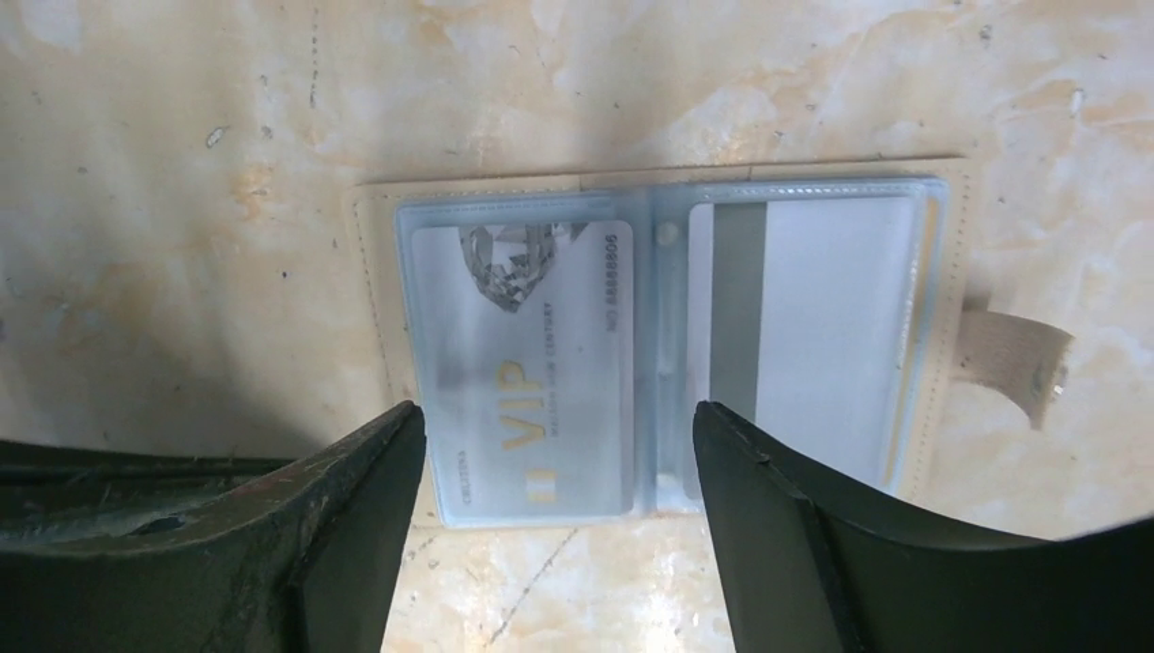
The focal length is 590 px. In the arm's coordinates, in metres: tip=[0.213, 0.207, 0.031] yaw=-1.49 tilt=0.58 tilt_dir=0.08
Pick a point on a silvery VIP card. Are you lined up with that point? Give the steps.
Silvery VIP card: pixel (523, 305)
Going straight down, the gripper lands at: (562, 393)
Offset right in the picture ~ -0.010 m
Offset up in the picture ~ 0.025 m
Picture right, in the arm's axes = (cos(yaw), sin(yaw)) = (cos(-1.49), sin(-1.49)) = (0.081, -0.997)
Picture up, in the arm's axes = (-sin(yaw), cos(yaw)) = (0.997, 0.081)
Move = offset right * picture right + offset up * picture up = -0.010 * (0.081, -0.997) + 0.025 * (0.997, 0.081) = (0.024, 0.012) m
New position = tip + move = (0.213, 0.207) + (0.024, 0.012) = (0.237, 0.219) m
Distance to move = sqrt(0.024**2 + 0.012**2) = 0.027 m
Lined up (within 0.02 m)? 0.027 >= 0.02, so no
